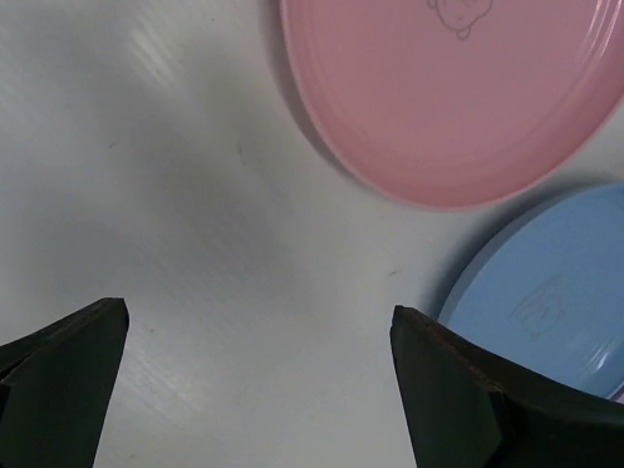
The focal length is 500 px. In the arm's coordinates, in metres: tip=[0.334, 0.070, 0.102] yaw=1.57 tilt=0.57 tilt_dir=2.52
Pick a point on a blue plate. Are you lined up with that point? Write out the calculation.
Blue plate: pixel (569, 296)
Where the gripper would land: (193, 215)
Gap right in the picture ≈ 0.255 m
Gap up in the picture ≈ -0.087 m
Picture right, in the arm's axes = (cos(yaw), sin(yaw)) = (cos(1.57), sin(1.57)) = (0.001, 1.000)
Picture up, in the arm's axes = (-sin(yaw), cos(yaw)) = (-1.000, 0.001)
Move = gap right × picture right + gap up × picture up = 0.255 × (0.001, 1.000) + (-0.087) × (-1.000, 0.001) = (0.087, 0.255) m
New position = tip + move = (0.334, 0.070) + (0.087, 0.255) = (0.421, 0.325) m
Distance to move = √(0.087² + 0.255²) = 0.269 m
Lined up (within 0.02 m)? 0.269 ≥ 0.02, so no
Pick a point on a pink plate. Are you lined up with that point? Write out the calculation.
Pink plate: pixel (457, 72)
Where the gripper would land: (193, 215)
Gap right in the picture ≈ 0.133 m
Gap up in the picture ≈ 0.061 m
Picture right, in the arm's axes = (cos(yaw), sin(yaw)) = (cos(1.57), sin(1.57)) = (0.001, 1.000)
Picture up, in the arm's axes = (-sin(yaw), cos(yaw)) = (-1.000, 0.001)
Move = gap right × picture right + gap up × picture up = 0.133 × (0.001, 1.000) + 0.061 × (-1.000, 0.001) = (-0.061, 0.133) m
New position = tip + move = (0.334, 0.070) + (-0.061, 0.133) = (0.273, 0.203) m
Distance to move = √((-0.061)² + 0.133²) = 0.146 m
Lined up (within 0.02 m)? 0.146 ≥ 0.02, so no
